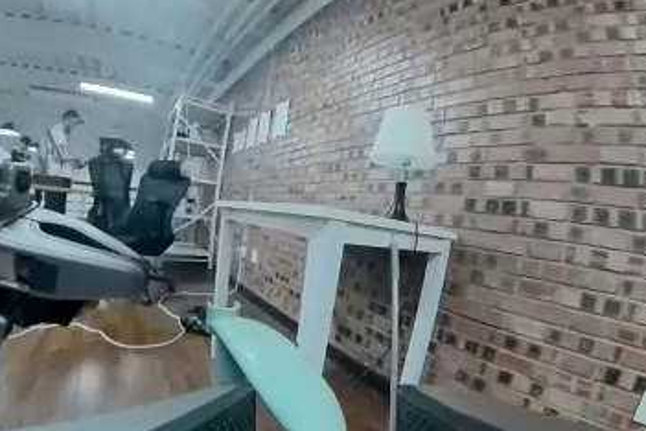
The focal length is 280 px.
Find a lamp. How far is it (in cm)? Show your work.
Location: (403, 144)
Edge pixels: (372, 163), (435, 163)
Span in the image = 435 - 372 = 63 px
Physical span ≈ 19.2 cm
Depth = focal length * physical span / span in the image = 280 * 19.2 / 63 = 85.3 cm
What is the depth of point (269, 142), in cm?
213.3
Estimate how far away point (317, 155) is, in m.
1.619
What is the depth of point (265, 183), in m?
2.131
